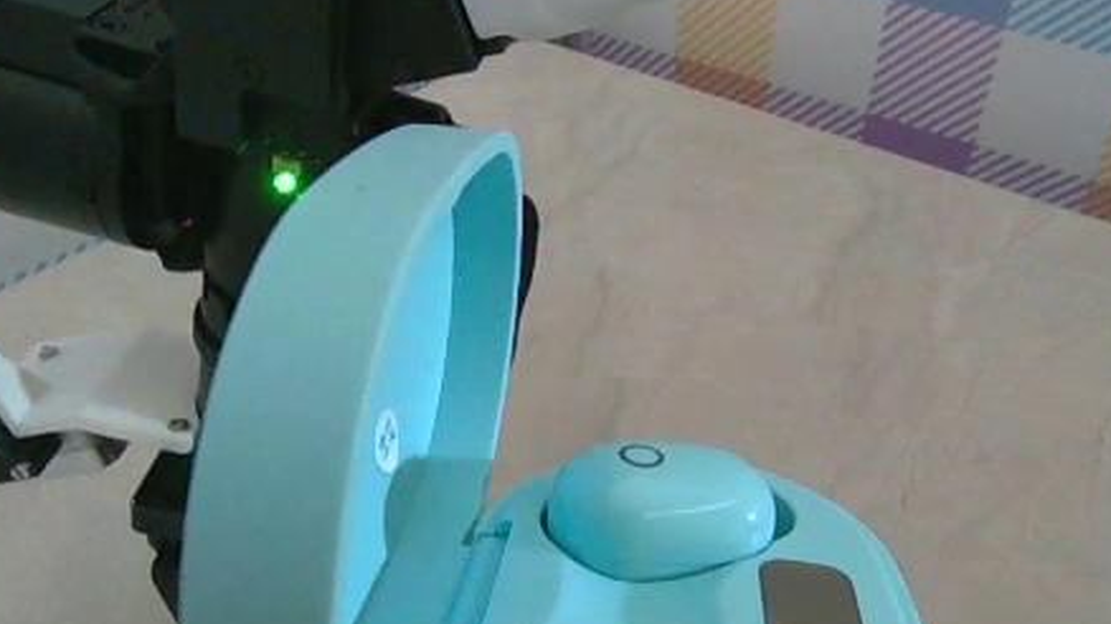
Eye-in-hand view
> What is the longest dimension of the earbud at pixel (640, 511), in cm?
2.1cm
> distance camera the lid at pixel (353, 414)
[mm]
53mm
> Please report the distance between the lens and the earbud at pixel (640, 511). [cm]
8.7cm
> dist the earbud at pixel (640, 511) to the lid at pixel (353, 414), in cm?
3.7cm
